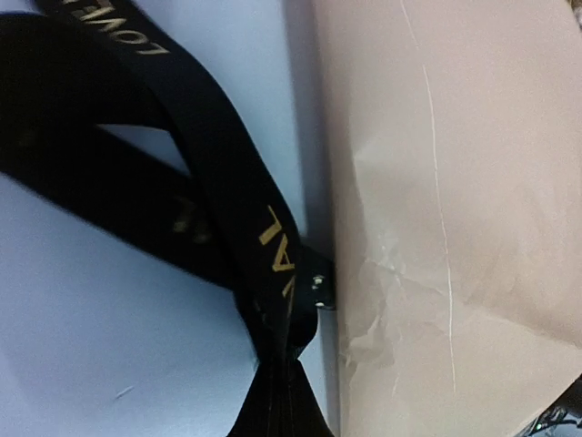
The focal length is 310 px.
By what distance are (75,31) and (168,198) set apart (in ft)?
0.20

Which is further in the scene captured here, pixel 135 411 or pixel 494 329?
pixel 494 329

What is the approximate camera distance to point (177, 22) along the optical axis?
75 mm

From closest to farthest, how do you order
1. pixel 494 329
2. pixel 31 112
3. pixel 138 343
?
pixel 31 112 < pixel 138 343 < pixel 494 329

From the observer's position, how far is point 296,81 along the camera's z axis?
0.09 metres

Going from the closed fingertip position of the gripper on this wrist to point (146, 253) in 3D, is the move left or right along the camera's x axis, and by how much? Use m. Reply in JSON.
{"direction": "left", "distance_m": 0.040}

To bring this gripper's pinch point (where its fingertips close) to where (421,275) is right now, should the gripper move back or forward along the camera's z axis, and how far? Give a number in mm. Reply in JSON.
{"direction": "forward", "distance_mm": 27}

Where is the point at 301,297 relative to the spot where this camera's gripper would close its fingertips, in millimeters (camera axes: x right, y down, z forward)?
(6, -24, 6)

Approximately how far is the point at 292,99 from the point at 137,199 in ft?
0.18

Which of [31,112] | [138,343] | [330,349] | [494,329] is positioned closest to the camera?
[31,112]

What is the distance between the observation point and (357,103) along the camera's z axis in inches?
3.82

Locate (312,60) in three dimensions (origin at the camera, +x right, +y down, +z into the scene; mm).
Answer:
(9, -48, 90)

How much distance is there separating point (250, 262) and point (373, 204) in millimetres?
48

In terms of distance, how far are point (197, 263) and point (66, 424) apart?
0.09 metres

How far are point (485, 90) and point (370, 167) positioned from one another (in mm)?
78

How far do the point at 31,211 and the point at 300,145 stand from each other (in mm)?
84

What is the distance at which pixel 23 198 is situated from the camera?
6.7 cm

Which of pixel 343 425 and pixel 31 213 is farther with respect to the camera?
pixel 343 425

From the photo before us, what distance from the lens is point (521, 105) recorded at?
4.66 inches

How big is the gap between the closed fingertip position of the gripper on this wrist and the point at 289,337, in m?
0.01

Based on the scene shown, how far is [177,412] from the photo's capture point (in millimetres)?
96

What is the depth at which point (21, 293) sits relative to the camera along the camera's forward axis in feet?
0.23

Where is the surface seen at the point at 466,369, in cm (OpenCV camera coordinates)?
(9.9, 8.4, 13.3)

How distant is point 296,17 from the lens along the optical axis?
0.09 meters

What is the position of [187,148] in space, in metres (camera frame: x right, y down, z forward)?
(-0.026, -0.017, 0.079)

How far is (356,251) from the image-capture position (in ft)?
0.35

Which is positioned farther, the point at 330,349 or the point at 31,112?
the point at 330,349
